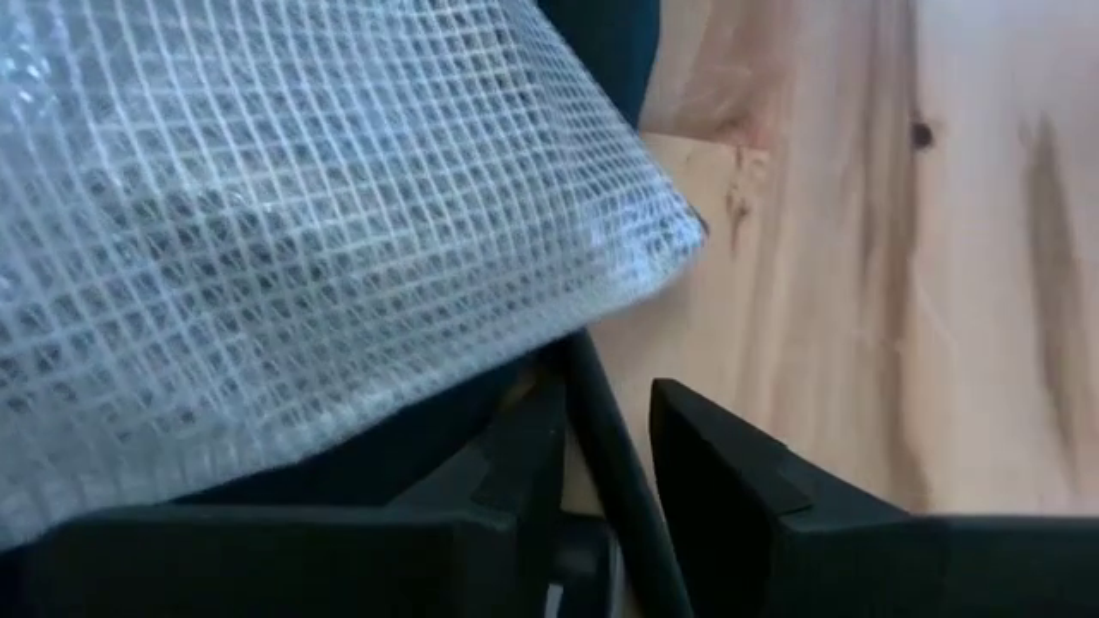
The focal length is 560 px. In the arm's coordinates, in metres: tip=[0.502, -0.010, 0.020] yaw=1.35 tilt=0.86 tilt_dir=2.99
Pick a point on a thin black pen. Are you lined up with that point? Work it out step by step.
Thin black pen: pixel (601, 431)
Spot straight below the gripper: (605, 418)
Error right in the image: about 0.000 m
Error up in the image: about -0.003 m
Image right, in the arm's axes = (cos(yaw), sin(yaw)) = (cos(1.35), sin(1.35)) = (0.219, 0.976)
Image up, in the arm's axes = (-sin(yaw), cos(yaw)) = (-0.976, 0.219)
Move = error right * image right + error up * image up = 0.000 * (0.219, 0.976) + (-0.003) * (-0.976, 0.219) = (0.003, -0.001) m
Target = tip + move = (0.502, -0.010) + (0.003, -0.001) = (0.505, -0.011) m
Distance to move = sqrt(0.003^2 + (-0.001)^2) = 0.003 m
Lined up (within 0.02 m)? 0.003 < 0.02, so yes
